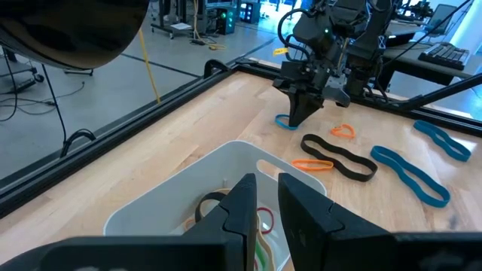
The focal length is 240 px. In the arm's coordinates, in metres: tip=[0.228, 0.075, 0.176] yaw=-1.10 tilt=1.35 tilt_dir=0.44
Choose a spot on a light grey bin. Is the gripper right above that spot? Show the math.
Light grey bin: at (154, 215)
Going straight down, the gripper lands: below the image
Offset right in the image ≈ -0.082 m
Offset up in the image ≈ 0.086 m
Image right, in the arm's axes = (cos(yaw), sin(yaw)) = (cos(-1.10), sin(-1.10)) = (0.454, -0.891)
Image up, in the arm's axes = (-sin(yaw), cos(yaw)) = (0.891, 0.454)
Move = offset right × image right + offset up × image up = -0.082 × (0.454, -0.891) + 0.086 × (0.891, 0.454) = (0.039, 0.112) m
Target = tip + move = (0.228, 0.075) + (0.039, 0.112) = (0.267, 0.187) m
Distance to move = √(0.039² + 0.112²) = 0.119 m
Lined up (within 0.02 m)? 0.119 ≥ 0.02, so no
